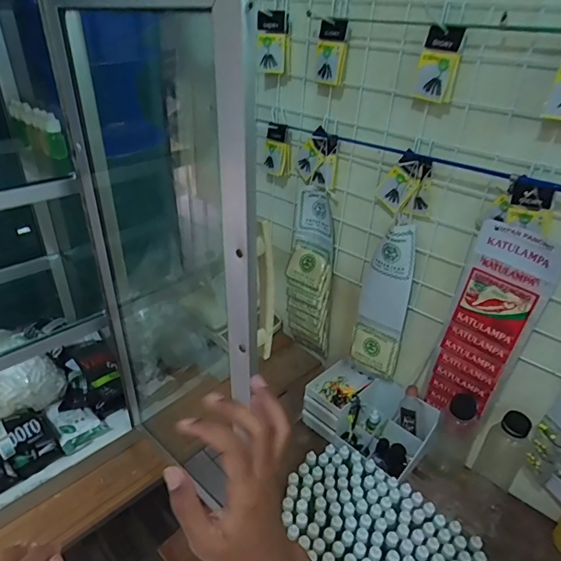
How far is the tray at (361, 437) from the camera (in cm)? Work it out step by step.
Endpoints: (306, 385), (426, 450)
Actual span ≈ 27.3 cm
Span in the image = √((426 − 306)² + (450 − 385)²) = 136 px
Focal length ≈ 430 px
Distance = focal length × actual span / span in the image = 430 × 27.3 / 136 = 86.3 cm
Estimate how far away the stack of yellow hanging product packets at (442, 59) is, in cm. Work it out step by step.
Endpoints: (447, 25), (429, 101)
Actual span ≈ 10.9 cm
Span in the image = √((447 − 429)² + (101 − 25)²) = 78 px
Distance = focal length × actual span / span in the image = 430 × 10.9 / 78 = 60.1 cm
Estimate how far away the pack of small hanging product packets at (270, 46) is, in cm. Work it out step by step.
Endpoints: (271, 10), (271, 74)
Actual span ≈ 11.2 cm
Span in the image = 74 − 10 = 64 px
Distance = focal length × actual span / span in the image = 430 × 11.2 / 64 = 75.2 cm
